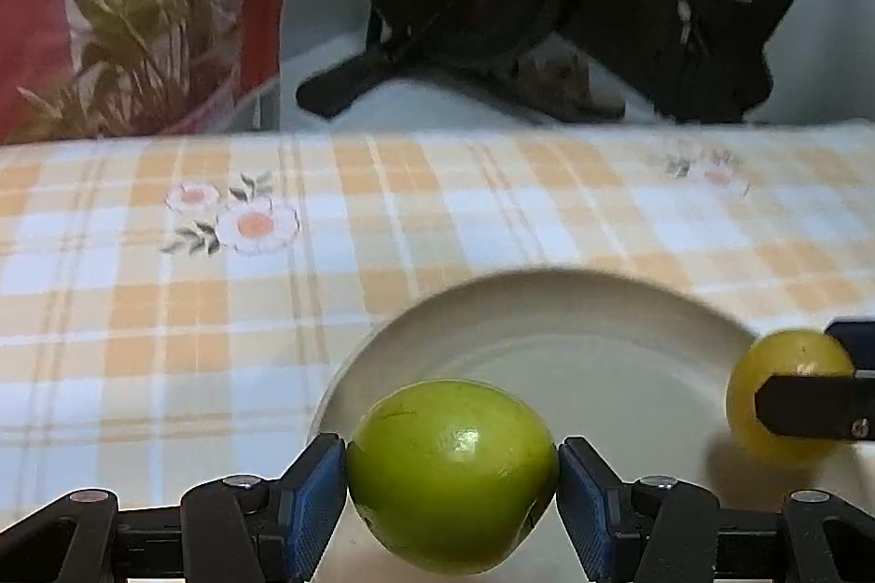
> How wide is the green fruit @ (449,464), so I know how far to open the claw?
41 mm
> please estimate depth for the green fruit @ (449,464)
129 mm
